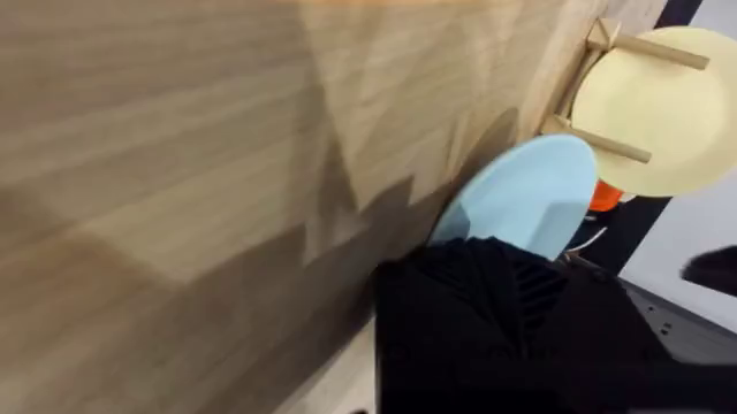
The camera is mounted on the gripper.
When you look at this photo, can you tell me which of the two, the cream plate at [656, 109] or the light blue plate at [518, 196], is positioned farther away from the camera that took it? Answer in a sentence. Depth comparison of the cream plate at [656, 109] and the light blue plate at [518, 196]: the farther is the cream plate.
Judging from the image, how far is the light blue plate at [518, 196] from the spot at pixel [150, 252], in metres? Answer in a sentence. The segment joining the light blue plate at [518, 196] and the spot at pixel [150, 252] has a length of 0.181 metres.
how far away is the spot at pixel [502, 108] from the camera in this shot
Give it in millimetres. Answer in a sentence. Measured from the camera, the spot at pixel [502, 108] is 196 millimetres away.
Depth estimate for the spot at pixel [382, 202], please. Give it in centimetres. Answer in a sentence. Measured from the camera, the spot at pixel [382, 202] is 12.8 centimetres away.
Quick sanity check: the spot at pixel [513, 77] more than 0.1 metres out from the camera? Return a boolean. true
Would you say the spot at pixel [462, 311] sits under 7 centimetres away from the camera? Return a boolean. false
